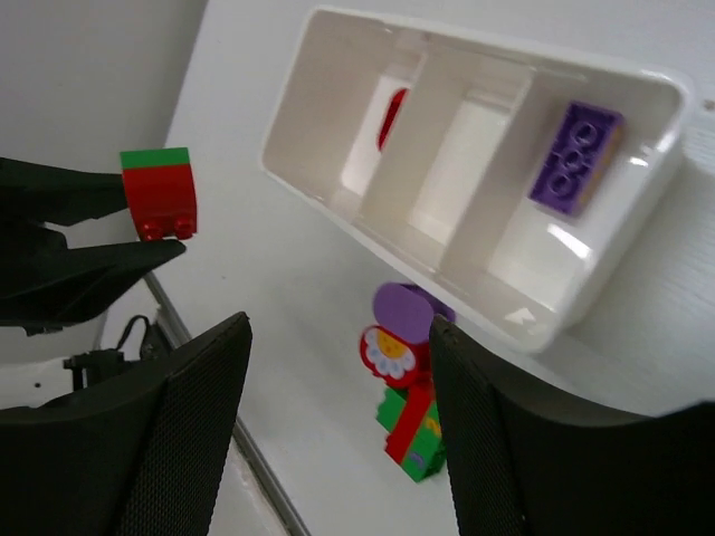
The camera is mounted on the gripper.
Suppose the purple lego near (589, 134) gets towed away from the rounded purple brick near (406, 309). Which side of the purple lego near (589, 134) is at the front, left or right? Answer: Right.
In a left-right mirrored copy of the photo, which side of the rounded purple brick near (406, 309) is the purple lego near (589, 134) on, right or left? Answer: Left.
